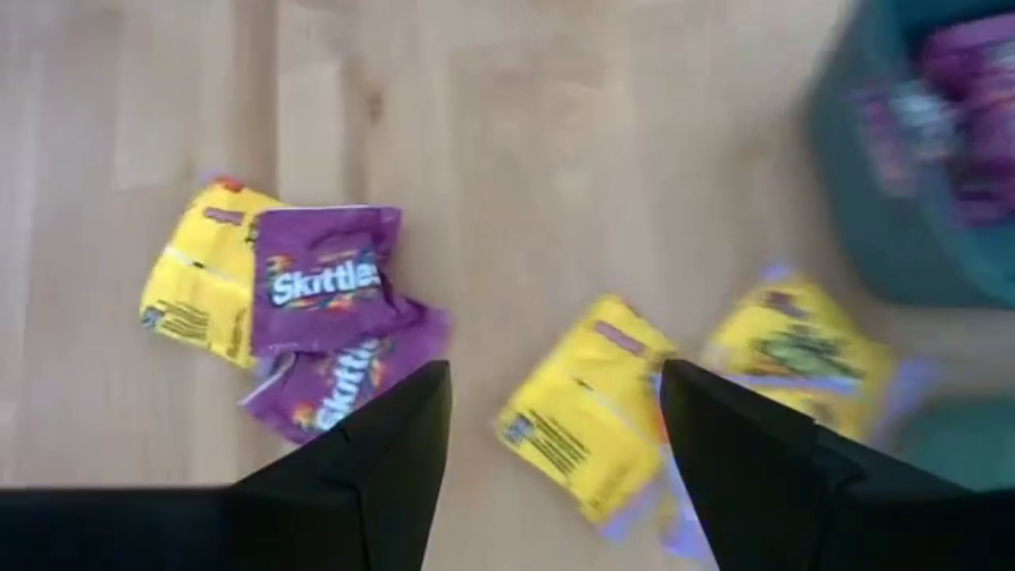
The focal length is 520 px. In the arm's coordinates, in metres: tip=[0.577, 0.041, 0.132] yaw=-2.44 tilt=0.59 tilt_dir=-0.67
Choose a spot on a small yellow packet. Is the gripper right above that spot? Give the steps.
Small yellow packet: pixel (579, 417)
Going straight down, the gripper lands at: (567, 390)
Offset right in the image ≈ 0.005 m
Offset up in the image ≈ -0.012 m
Image right, in the arm's axes = (cos(yaw), sin(yaw)) = (cos(-2.44), sin(-2.44)) = (-0.764, -0.645)
Image up, in the arm's axes = (-sin(yaw), cos(yaw)) = (0.645, -0.764)
Move = offset right · image right + offset up · image up = 0.005 · (-0.764, -0.645) + (-0.012) · (0.645, -0.764) = (-0.012, 0.006) m
Goal = tip + move = (0.577, 0.041) + (-0.012, 0.006) = (0.565, 0.047) m
Distance to move = √((-0.012)² + 0.006²) = 0.013 m
Lined up (within 0.02 m)? 0.013 < 0.02, so yes
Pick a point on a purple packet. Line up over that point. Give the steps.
Purple packet: pixel (314, 389)
Going straight down, the gripper lands at: (567, 390)
Offset right in the image ≈ -0.114 m
Offset up in the image ≈ 0.000 m
Image right, in the arm's axes = (cos(yaw), sin(yaw)) = (cos(-2.44), sin(-2.44)) = (-0.764, -0.645)
Image up, in the arm's axes = (-sin(yaw), cos(yaw)) = (0.645, -0.764)
Move = offset right · image right + offset up · image up = -0.114 · (-0.764, -0.645) + 0.000 · (0.645, -0.764) = (0.087, 0.074) m
Goal = tip + move = (0.577, 0.041) + (0.087, 0.074) = (0.664, 0.115) m
Distance to move = √(0.087² + 0.074²) = 0.114 m
Lined up to begin with (within 0.02 m)? 0.114 ≥ 0.02, so no
